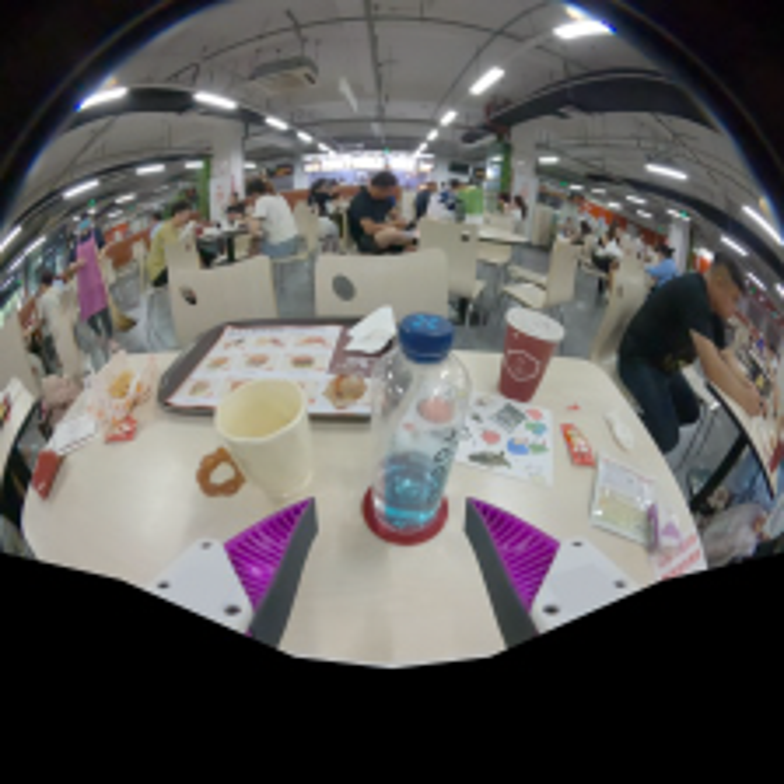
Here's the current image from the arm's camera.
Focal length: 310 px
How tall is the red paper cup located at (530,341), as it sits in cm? Approximately 12.0 cm
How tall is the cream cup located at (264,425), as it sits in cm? Approximately 10.3 cm
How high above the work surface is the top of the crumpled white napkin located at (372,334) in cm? Approximately 4.3 cm
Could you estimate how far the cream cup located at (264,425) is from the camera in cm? Approximately 31.9 cm
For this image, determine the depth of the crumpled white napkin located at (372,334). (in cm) Approximately 54.4 cm
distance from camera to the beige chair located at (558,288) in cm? Approximately 159.2 cm
